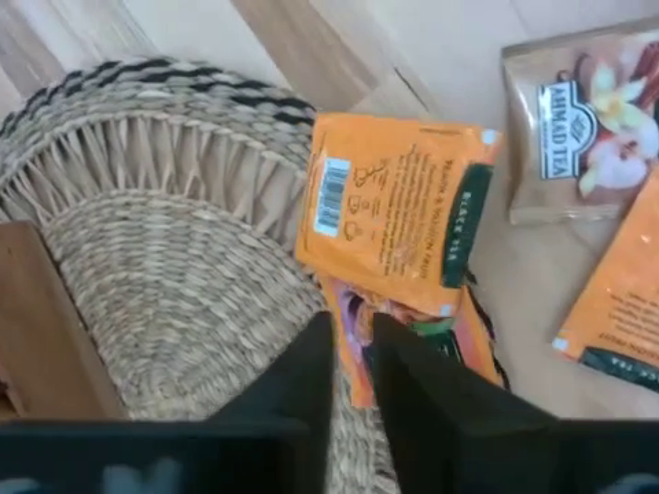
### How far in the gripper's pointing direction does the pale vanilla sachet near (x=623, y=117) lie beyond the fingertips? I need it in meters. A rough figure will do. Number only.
0.06

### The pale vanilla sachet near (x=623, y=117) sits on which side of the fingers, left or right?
right

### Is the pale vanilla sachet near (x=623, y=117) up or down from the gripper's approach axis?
up

